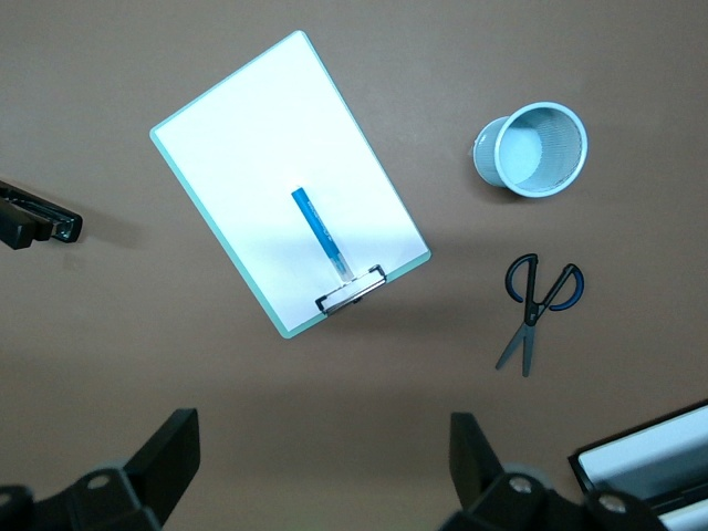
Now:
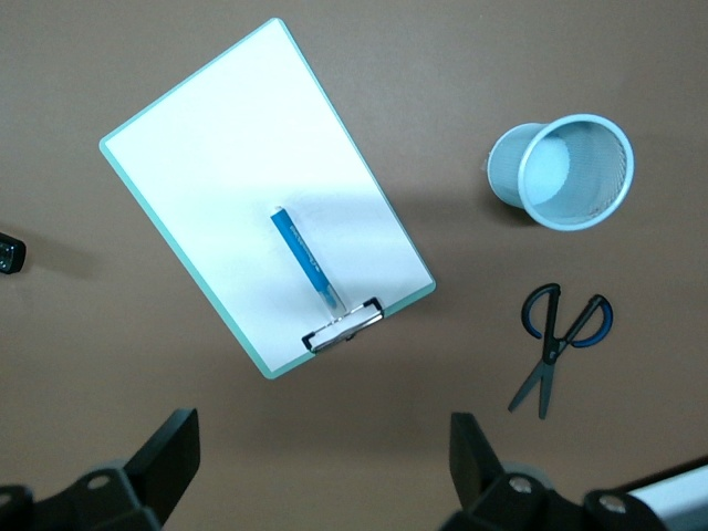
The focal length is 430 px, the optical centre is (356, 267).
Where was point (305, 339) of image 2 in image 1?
[318, 301]
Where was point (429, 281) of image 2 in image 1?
[425, 250]
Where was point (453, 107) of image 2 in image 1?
[444, 103]
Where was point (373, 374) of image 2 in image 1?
[377, 334]
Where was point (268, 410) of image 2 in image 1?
[284, 367]
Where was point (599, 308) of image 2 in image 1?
[571, 275]
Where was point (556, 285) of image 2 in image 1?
[534, 255]
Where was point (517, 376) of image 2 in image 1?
[502, 337]
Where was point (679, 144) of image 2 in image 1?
[633, 134]
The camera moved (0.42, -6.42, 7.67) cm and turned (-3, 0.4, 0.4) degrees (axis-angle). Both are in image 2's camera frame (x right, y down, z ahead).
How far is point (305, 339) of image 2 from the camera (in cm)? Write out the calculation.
In image 1: (318, 301)
Lens distortion: small
Without the rotation = (318, 301) rotated by (3, -0.4, -0.4) degrees = (315, 279)
Parallax in y = 279 - 339 = -60 px
Pixels from centre = 279 - 267 = 12 px
Depth = (focal length · move down - pixels from centre · move ahead) / parallax = (430 · (-6.42) - 12 · 7.67) / (-60) = (-2760.6 - 92.04) / (-60) = -2852.64 / (-60) = 47.5 cm
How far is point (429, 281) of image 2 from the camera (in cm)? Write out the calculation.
In image 1: (425, 250)
Lens distortion: small
Without the rotation = (425, 250) rotated by (3, -0.4, -0.4) degrees = (422, 227)
Parallax in y = 227 - 281 = -54 px
Pixels from centre = 227 - 267 = -40 px
Depth = (focal length · move down - pixels from centre · move ahead) / parallax = (430 · (-6.42) - (-40) · 7.67) / (-54) = (-2760.6 - (-306.8)) / (-54) = -2453.8 / (-54) = 45.4 cm
